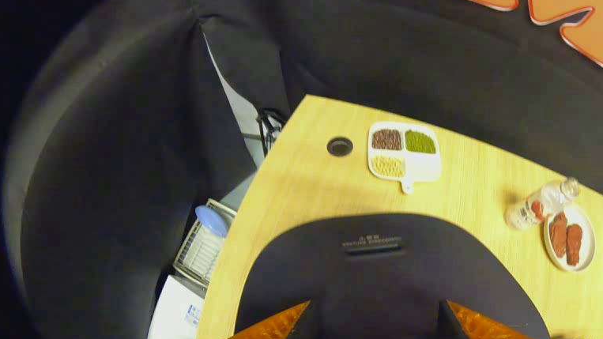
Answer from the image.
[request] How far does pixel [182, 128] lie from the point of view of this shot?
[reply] 0.779m
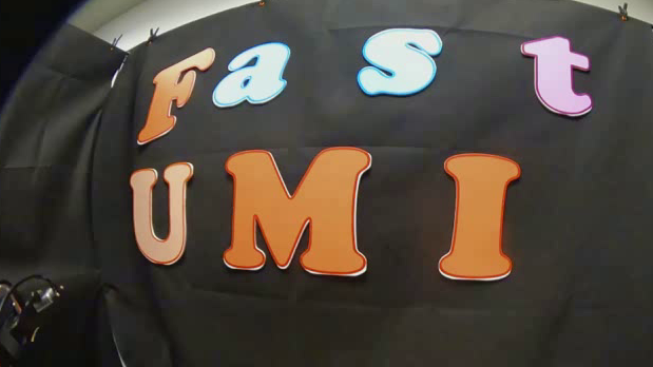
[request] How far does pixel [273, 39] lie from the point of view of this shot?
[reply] 0.915m
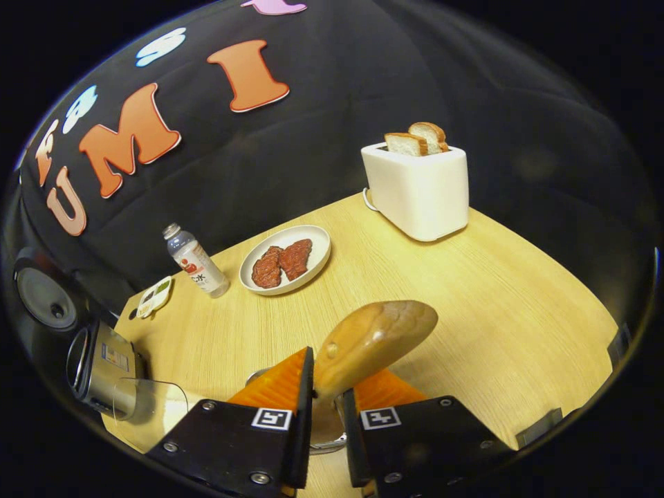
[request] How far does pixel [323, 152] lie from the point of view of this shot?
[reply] 0.571m
